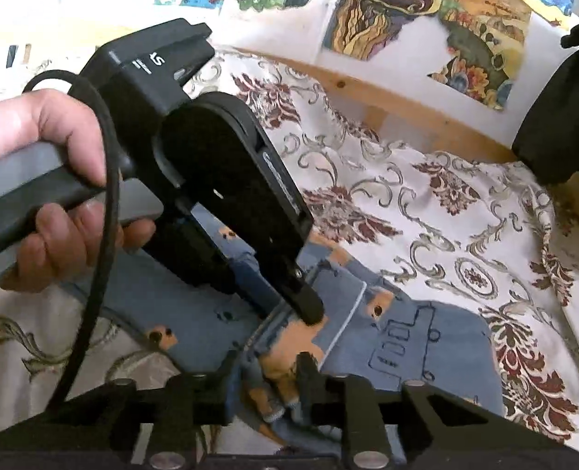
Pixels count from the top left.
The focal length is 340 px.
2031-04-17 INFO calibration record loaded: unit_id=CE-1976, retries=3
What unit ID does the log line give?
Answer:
The unit ID in the log line is CE-1976.
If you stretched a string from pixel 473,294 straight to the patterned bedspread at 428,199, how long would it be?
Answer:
Approx. 25cm.
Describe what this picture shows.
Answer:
A person's hand is at the left beside a black gripper that reaches toward a piece of cloth lying on a flower-patterned surface with a wooden trim behind it.
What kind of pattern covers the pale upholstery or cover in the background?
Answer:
It has a floral pattern with curling leafy vines in dark red and brown tones.
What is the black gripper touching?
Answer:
Blue-grey fabric with tan patches
